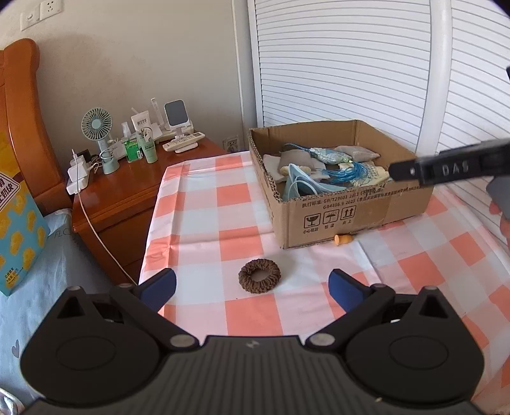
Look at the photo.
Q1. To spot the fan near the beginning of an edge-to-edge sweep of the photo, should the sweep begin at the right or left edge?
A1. left

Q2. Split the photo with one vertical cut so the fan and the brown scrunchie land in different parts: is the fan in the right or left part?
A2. left

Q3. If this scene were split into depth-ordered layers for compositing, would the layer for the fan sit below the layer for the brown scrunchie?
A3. yes

